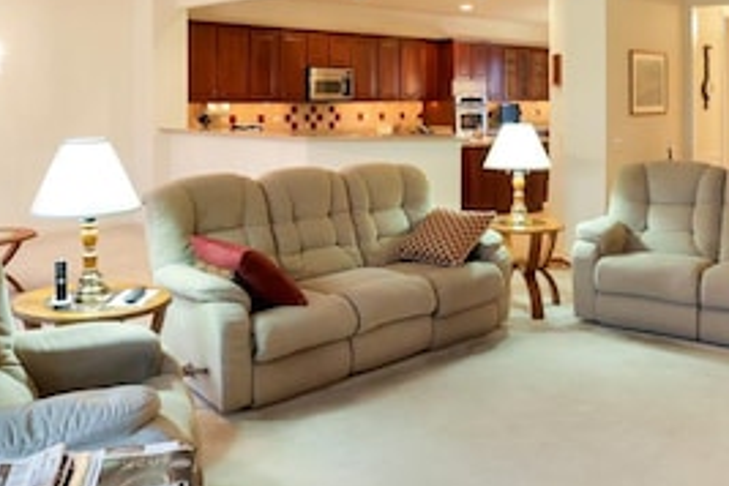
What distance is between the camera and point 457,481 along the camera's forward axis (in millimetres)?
3128

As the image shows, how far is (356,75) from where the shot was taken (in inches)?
378

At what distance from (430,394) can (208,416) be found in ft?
3.31

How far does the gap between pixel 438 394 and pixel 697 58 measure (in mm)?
5424

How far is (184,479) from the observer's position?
1.92 metres

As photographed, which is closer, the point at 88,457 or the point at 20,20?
the point at 88,457

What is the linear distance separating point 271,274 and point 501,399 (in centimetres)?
118

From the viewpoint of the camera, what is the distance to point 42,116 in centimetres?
776

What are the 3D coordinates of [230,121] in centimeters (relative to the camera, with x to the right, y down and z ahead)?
(-148, -136, 894)

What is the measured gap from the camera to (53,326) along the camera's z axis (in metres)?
3.35

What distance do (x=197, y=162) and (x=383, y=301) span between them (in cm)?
435

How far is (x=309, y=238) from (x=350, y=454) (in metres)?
1.46

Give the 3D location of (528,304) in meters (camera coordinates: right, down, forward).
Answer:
(1.08, 0.38, 5.66)

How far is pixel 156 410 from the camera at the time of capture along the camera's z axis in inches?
93.3

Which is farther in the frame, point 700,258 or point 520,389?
point 700,258

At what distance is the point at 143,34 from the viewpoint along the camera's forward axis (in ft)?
26.5

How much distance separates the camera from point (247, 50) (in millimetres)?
8681

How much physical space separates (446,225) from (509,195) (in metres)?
4.00

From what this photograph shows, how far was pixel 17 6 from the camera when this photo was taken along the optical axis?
24.2ft

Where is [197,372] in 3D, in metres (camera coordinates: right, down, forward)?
(-0.75, 0.56, 3.81)

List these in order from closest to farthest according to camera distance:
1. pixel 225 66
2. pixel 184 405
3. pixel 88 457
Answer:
pixel 88 457
pixel 184 405
pixel 225 66

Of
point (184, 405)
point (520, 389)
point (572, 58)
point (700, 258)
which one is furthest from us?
point (572, 58)
